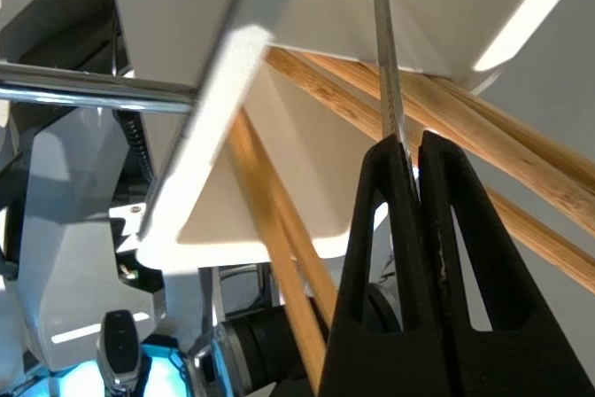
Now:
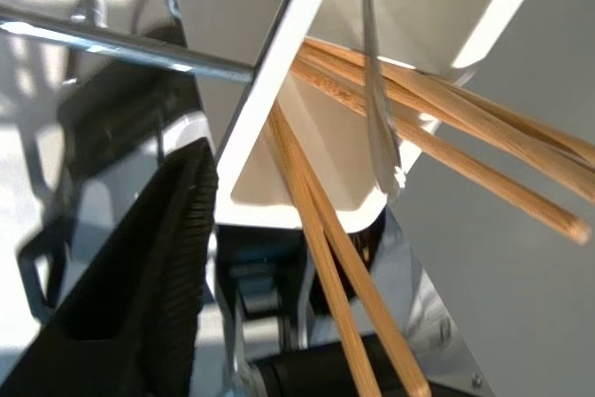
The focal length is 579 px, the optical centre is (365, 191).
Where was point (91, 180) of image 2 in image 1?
[41, 132]
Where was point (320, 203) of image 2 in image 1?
[293, 230]
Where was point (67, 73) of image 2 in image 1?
[4, 1]
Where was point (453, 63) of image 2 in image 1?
[475, 65]
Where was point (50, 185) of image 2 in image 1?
[0, 125]
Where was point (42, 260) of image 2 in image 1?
out of view
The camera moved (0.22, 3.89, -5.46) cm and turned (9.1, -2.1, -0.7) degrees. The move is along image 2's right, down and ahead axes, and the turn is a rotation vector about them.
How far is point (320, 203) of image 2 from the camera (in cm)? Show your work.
Match in image 1: (293, 230)
Lens distortion: small
Without the rotation = (293, 230) rotated by (-9.1, 2.1, 0.7) degrees = (312, 323)
Shift in y = 323 - 203 = 120 px
Pixels from centre = 323 - 191 = 132 px
Depth = (focal length * move down - pixels from centre * move ahead) / shift = (579 * 3.89 - 132 * (-5.46)) / 120 = (2252.31 - (-720.72)) / 120 = 2973.03 / 120 = 24.8 cm
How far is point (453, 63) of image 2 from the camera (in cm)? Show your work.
Match in image 1: (475, 65)
Lens distortion: small
Without the rotation = (475, 65) rotated by (-9.1, 2.1, 0.7) degrees = (496, 160)
Shift in y = 160 - 63 = 97 px
Pixels from centre = 160 - 191 = -31 px
Depth = (focal length * move down - pixels from centre * move ahead) / shift = (579 * 3.89 - (-31) * (-5.46)) / 97 = (2252.31 - 169.26) / 97 = 2083.05 / 97 = 21.5 cm
